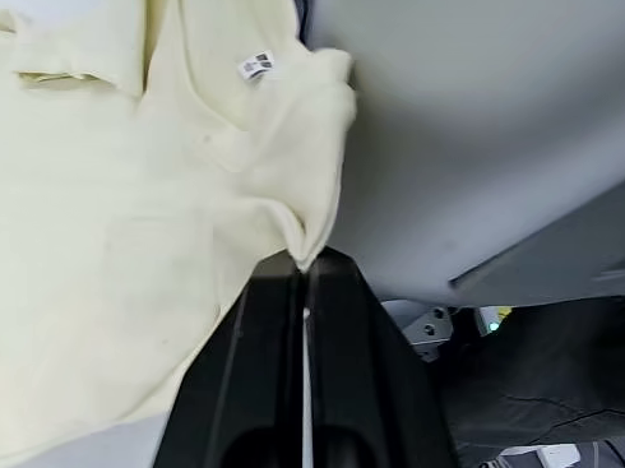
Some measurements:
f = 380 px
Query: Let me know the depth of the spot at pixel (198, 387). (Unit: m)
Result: approximately 0.061 m
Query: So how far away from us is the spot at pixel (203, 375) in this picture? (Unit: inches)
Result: approximately 2.4 in
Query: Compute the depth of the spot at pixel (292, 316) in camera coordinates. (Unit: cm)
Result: approximately 6.7 cm
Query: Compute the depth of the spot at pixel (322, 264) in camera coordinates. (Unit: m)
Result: approximately 0.078 m
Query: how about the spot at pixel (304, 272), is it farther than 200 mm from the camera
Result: no
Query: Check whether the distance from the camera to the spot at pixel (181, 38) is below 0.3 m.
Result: yes
